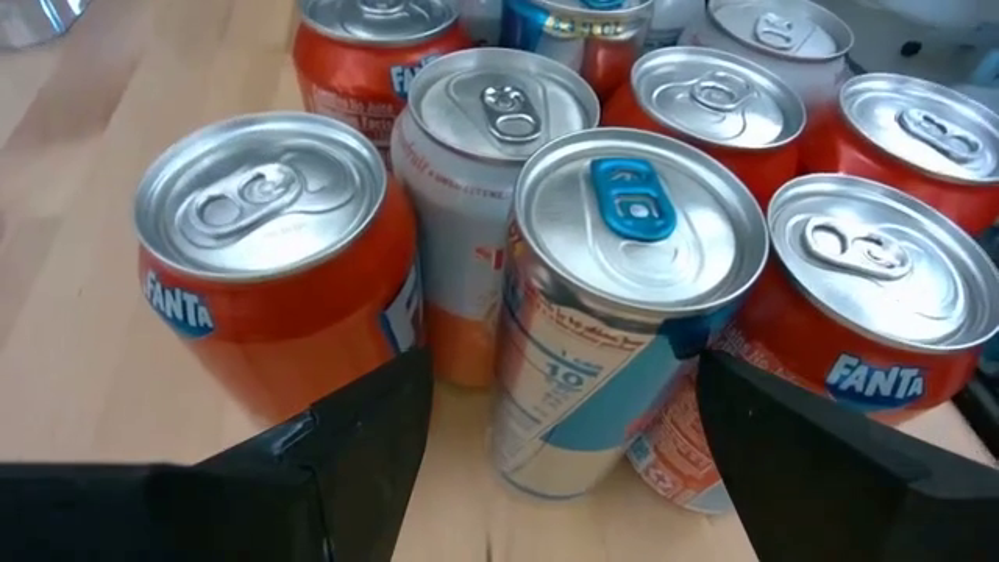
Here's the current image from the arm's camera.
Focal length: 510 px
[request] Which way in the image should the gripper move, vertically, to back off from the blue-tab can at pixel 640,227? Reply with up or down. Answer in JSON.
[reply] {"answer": "down"}
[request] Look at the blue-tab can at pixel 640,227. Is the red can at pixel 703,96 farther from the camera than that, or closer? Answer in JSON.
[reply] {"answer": "farther"}
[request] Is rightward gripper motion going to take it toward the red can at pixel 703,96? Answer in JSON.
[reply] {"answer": true}
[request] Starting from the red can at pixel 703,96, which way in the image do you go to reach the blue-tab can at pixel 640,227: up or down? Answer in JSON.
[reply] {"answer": "down"}
